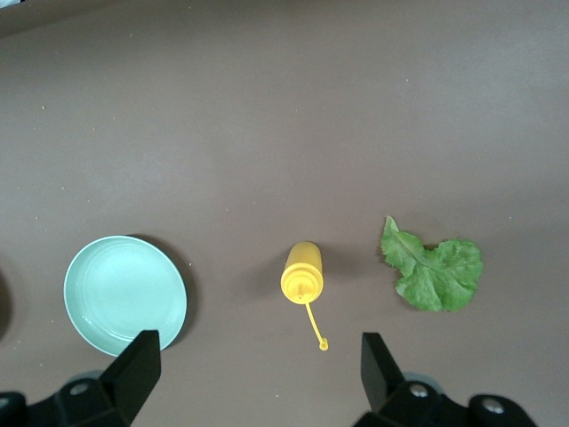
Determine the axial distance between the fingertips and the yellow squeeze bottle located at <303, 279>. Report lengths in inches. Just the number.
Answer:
8.1
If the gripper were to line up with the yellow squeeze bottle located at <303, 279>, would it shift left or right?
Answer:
right
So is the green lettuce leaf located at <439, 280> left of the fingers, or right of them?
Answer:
right
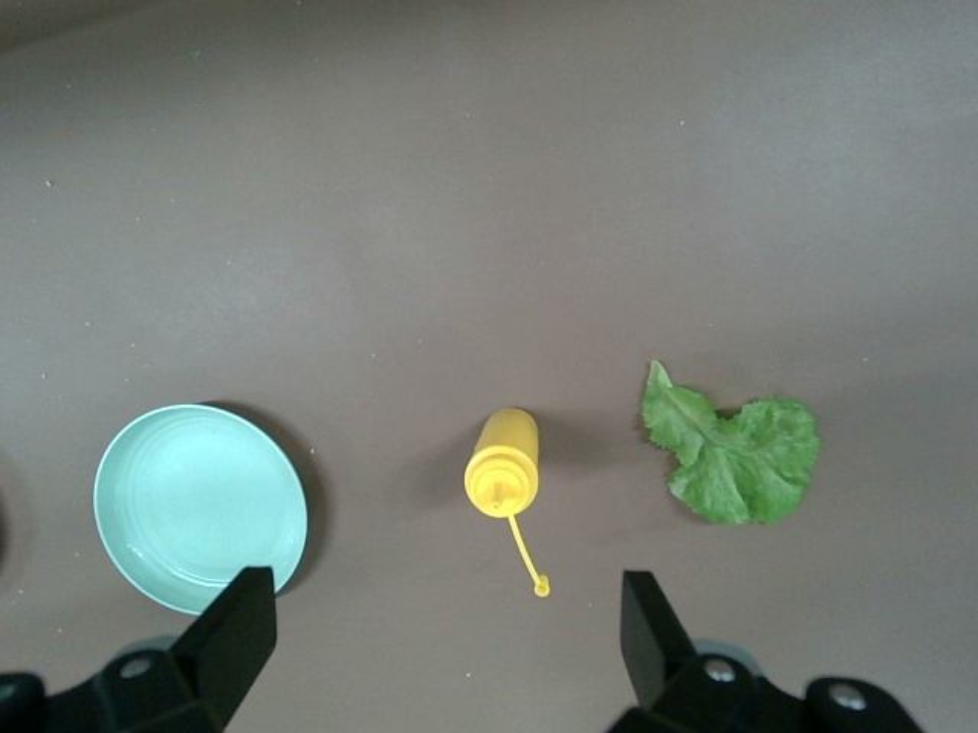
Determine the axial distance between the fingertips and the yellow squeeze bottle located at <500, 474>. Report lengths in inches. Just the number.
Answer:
7.9
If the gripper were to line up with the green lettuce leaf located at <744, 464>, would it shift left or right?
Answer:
right
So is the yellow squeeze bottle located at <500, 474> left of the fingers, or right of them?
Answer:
right
